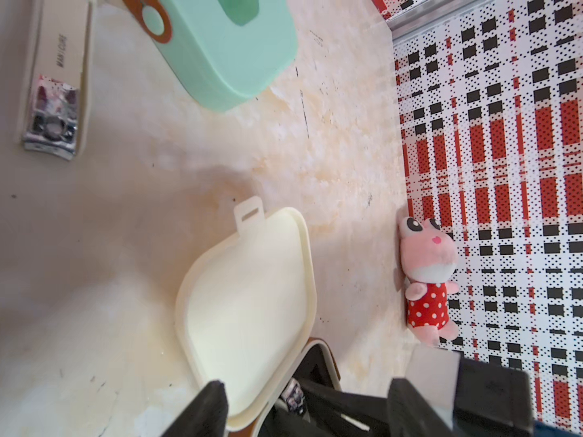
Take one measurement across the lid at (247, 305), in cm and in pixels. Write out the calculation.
True span ≈ 13.1 cm
Edge pixels: (199, 386), (302, 216)
Span in the image = √((302 − 199)² + (386 − 216)²) = 199 px
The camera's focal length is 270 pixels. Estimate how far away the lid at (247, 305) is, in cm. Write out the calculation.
Distance = focal length × true span ÷ span in the image = 270 × 13.1 ÷ 199 = 17.8 cm
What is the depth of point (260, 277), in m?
0.188
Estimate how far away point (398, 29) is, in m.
0.564
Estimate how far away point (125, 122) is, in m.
0.132
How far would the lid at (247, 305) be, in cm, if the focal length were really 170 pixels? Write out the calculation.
Distance = focal length × true span ÷ span in the image = 170 × 13.1 ÷ 199 = 11.2 cm
